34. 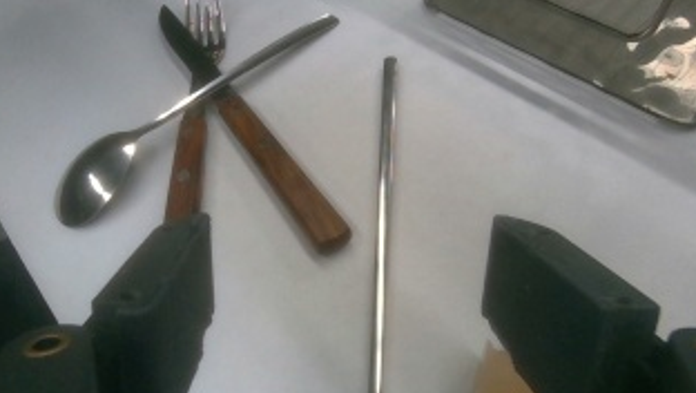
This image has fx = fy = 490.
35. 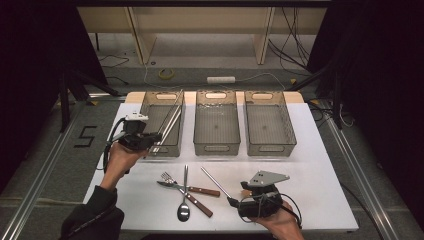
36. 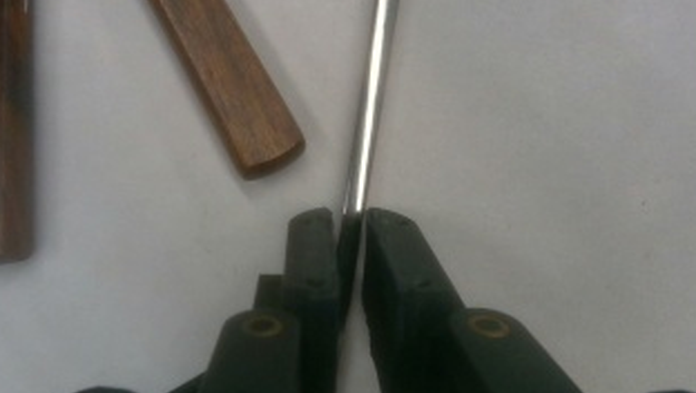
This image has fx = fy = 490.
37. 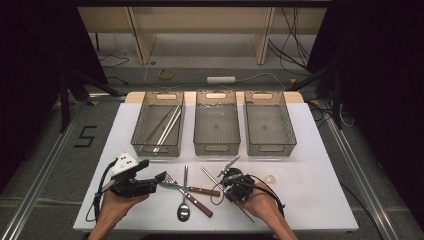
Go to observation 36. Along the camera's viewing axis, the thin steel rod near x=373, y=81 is 11.5 centimetres out.
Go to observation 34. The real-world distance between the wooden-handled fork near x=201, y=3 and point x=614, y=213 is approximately 24.3 centimetres.
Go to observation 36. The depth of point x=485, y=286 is 11.3 centimetres.
